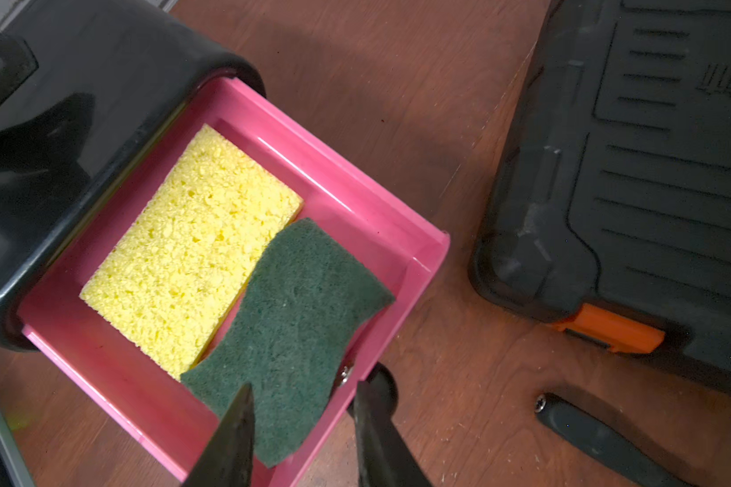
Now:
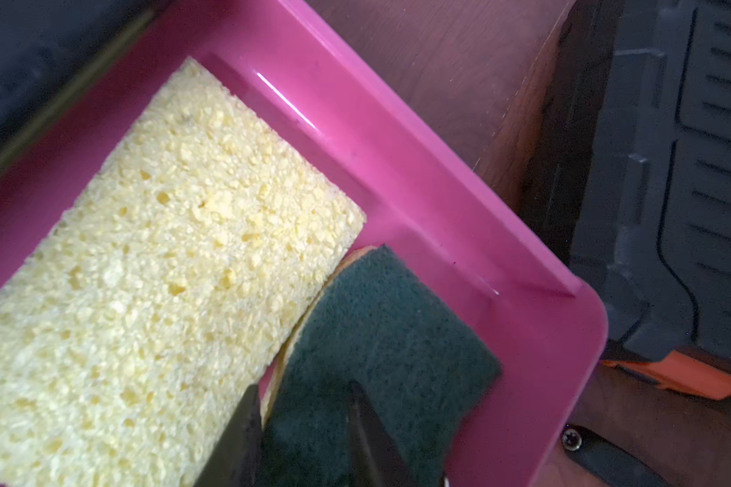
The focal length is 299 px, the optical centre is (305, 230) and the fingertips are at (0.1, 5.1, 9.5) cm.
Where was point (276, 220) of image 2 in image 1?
[248, 203]
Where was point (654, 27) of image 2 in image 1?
[574, 43]
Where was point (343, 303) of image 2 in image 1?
[278, 249]
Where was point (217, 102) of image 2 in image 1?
[217, 144]
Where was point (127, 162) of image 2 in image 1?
[175, 177]
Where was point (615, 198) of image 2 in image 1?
[530, 182]
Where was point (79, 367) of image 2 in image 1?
[151, 276]
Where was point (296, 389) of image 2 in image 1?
[250, 296]
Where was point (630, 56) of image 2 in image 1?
[555, 68]
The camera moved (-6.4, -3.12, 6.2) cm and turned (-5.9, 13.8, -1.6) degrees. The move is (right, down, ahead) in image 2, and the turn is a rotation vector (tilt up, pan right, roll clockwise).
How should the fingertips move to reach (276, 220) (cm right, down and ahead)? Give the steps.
Match in image 1: (248, 203)
Lens distortion: small
Corrected for the turn = (248, 203) rotated by (5.9, -13.8, 1.6) degrees = (168, 165)
Parallax in x = 168 - 276 = -108 px
Pixels from centre = 168 - 305 = -137 px
Depth = (focal length * move right - pixels from centre * move ahead) / parallax = (299 * (-6.4) - (-137) * 6.2) / (-108) = (-1913.6 - (-849.4)) / (-108) = -1064.2 / (-108) = 9.9 cm
Right of the camera = (x - centre x) * depth / focal length = (276 - 305) * 9.9 / 299 = -1.0 cm
Down from the camera = (y - centre y) * depth / focal length = (220 - 230) * 9.9 / 299 = -0.3 cm
Offset = (right, down, depth) - fingertips = (-1.0, -0.3, 9.9) - (0.1, 5.1, 9.5) = (-1.1, -5.4, 0.4) cm
Would closing now pinch that exact spot? no
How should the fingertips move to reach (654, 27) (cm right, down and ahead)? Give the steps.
Match in image 1: (574, 43)
Lens distortion: small
Corrected for the turn = (574, 43) rotated by (5.9, -13.8, 1.6) degrees = (482, 40)
Parallax in x = 482 - 654 = -172 px
Pixels from centre = 482 - 305 = 177 px
Depth = (focal length * move right - pixels from centre * move ahead) / parallax = (299 * (-6.4) - 177 * 6.2) / (-172) = (-1913.6 - 1097.4) / (-172) = -3011 / (-172) = 17.5 cm
Right of the camera: about 20.5 cm
Down from the camera: about -11.1 cm
Offset = (right, down, depth) - fingertips = (20.5, -11.1, 17.5) - (0.1, 5.1, 9.5) = (20.4, -16.2, 8.0) cm
Would closing now pinch that exact spot? no
